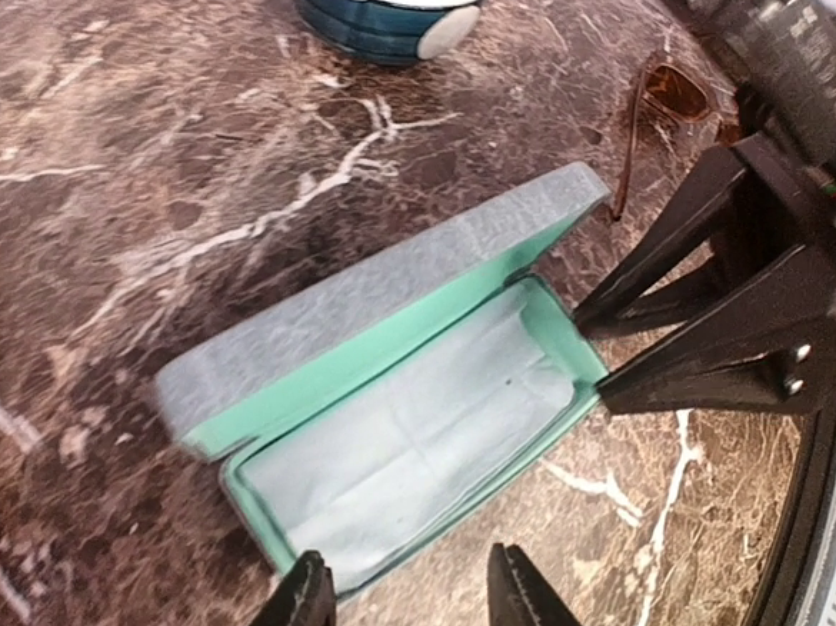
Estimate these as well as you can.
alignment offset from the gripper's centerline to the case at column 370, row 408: Left 1 cm, down 3 cm.
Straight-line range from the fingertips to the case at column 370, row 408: 10 cm.
